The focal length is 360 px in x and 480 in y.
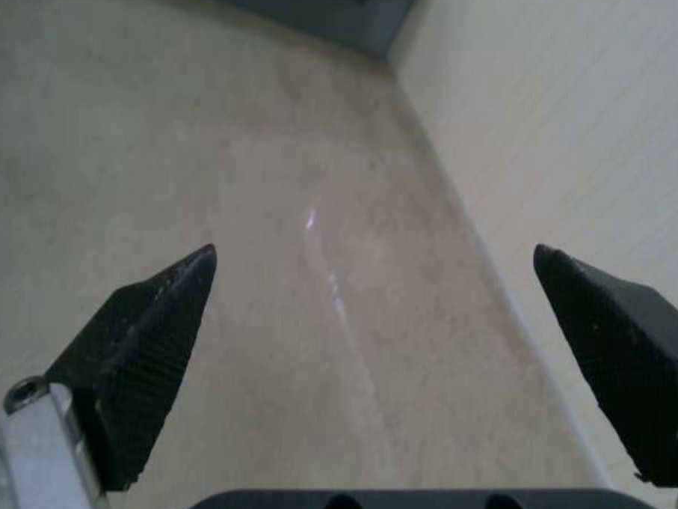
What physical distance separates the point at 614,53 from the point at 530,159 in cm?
14.6

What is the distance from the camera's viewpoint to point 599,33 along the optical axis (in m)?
0.502

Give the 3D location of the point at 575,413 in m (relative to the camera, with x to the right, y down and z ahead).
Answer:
(0.379, 0.191, 0.580)

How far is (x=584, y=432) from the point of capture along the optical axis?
0.576m

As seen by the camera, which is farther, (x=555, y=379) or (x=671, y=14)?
(x=555, y=379)

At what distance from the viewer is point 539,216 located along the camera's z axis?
0.575m

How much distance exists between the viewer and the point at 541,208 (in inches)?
22.51

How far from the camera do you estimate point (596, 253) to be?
53.5 centimetres

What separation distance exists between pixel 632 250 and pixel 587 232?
2.24 inches

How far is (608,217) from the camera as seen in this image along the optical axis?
521mm

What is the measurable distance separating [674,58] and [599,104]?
84mm

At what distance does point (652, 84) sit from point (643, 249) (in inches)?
6.55

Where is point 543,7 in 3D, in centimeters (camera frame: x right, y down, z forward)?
(30.7, -27.9, 53.8)

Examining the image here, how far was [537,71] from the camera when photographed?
0.553m

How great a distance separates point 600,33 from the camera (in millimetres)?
501

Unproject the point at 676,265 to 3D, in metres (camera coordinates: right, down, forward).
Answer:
(0.455, 0.011, 0.483)

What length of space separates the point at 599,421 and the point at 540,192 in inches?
11.13

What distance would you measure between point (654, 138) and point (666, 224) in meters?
0.088

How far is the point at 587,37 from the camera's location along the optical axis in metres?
0.510
